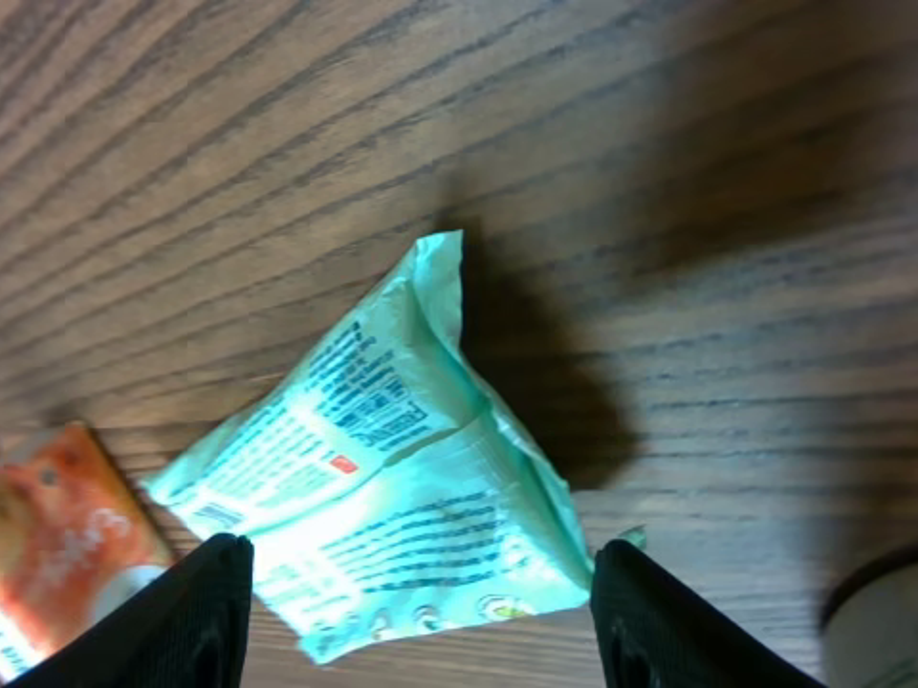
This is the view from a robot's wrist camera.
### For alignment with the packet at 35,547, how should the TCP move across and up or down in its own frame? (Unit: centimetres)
11.3 cm left, 5.7 cm down.

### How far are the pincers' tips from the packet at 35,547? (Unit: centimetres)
14.2 cm.

